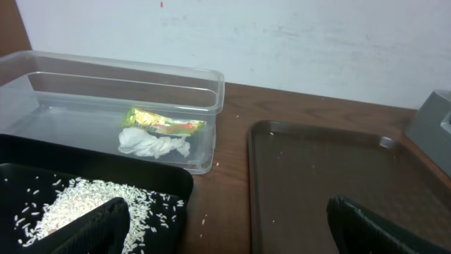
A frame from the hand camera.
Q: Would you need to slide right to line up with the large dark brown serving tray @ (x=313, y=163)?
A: Yes.
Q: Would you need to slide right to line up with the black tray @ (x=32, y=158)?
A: No.
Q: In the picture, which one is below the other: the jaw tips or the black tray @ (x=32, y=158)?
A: The jaw tips.
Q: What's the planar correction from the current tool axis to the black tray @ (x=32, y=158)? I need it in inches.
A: Left 9.8 in and down 3.6 in.
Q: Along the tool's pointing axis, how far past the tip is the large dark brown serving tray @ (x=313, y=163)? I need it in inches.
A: Approx. 9.2 in.
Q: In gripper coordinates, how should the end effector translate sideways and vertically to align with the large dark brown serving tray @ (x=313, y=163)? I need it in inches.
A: Right 5.5 in and down 5.6 in.
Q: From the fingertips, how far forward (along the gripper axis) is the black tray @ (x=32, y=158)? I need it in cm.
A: Approx. 17.1 cm.
